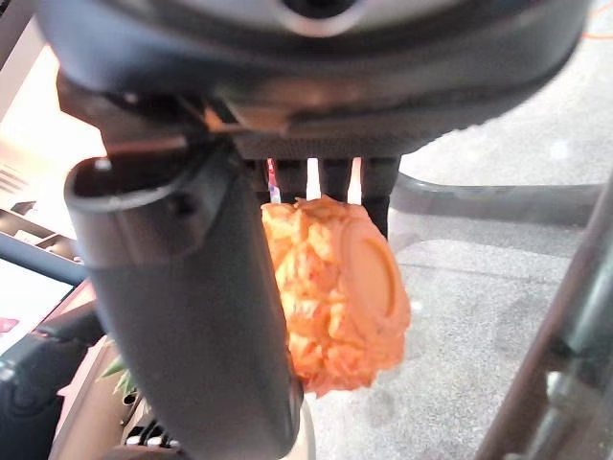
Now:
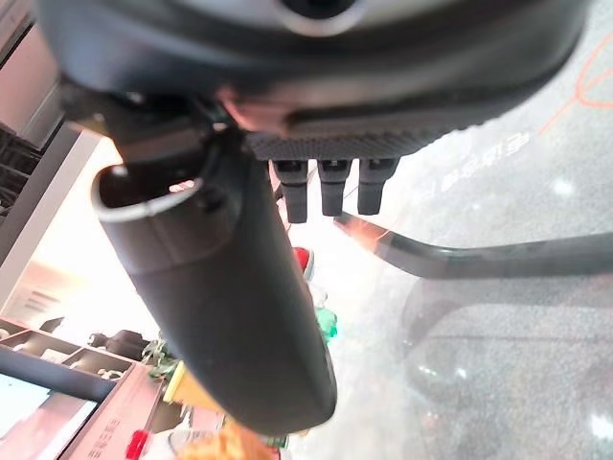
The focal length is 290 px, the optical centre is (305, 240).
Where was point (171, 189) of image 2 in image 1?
moved
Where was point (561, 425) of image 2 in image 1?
[476, 341]
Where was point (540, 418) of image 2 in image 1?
[461, 334]
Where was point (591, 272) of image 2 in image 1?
[545, 222]
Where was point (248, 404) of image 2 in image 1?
on the gripper
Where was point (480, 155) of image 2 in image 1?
hidden
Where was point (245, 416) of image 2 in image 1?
on the gripper
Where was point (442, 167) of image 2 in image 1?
hidden
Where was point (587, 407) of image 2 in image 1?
[503, 331]
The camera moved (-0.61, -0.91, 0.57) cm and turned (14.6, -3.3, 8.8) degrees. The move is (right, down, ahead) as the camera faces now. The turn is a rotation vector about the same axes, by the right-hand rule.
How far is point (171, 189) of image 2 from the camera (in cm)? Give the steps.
Same point in image 1: it moved, so can't triangulate
Estimated depth ≈ 5.2 cm
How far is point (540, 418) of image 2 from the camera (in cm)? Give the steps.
Same point in image 1: (461, 334)
Lens distortion: small
Without the rotation = (461, 334) rotated by (-14.6, 3.3, -8.8) degrees = (525, 398)
Parallax in y = 398 − 418 = -20 px
Pixels from centre = 398 − 240 = 158 px
Depth = (focal length × move down − pixels from centre × move ahead) / parallax = (290 × (-0.91) − 158 × 0.57) / (-20) = (-263.9 − 90.06) / (-20) = -353.96 / (-20) = 17.7 cm
